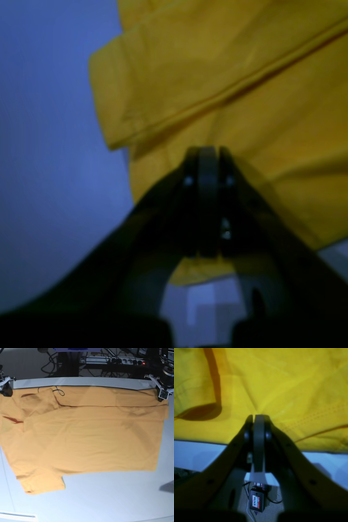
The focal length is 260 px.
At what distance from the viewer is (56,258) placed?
7.46 inches

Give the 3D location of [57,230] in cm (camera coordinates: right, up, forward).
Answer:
(-7.9, -3.9, 19.2)

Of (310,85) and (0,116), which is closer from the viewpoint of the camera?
(310,85)

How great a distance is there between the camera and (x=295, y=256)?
0.202 ft

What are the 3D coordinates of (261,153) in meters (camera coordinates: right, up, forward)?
(0.042, 0.010, 0.121)

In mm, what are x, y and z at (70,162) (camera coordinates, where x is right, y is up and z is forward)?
(-70, 8, 190)

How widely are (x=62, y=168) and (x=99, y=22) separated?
0.337 feet

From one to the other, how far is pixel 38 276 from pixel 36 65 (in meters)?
0.159

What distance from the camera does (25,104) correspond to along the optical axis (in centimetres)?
22.2

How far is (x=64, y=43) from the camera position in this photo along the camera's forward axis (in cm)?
20.2

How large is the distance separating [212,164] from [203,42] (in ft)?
0.233

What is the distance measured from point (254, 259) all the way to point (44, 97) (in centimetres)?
19.8

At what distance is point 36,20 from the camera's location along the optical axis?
22.2 centimetres

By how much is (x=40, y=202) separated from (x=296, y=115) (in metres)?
0.183

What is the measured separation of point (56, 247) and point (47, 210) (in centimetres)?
2.7

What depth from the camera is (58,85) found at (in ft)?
0.666

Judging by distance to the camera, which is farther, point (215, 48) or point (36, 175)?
point (36, 175)

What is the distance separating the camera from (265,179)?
0.117 m

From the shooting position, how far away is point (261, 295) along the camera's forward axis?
73 mm

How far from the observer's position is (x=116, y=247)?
0.069 metres

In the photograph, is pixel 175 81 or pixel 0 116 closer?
pixel 175 81
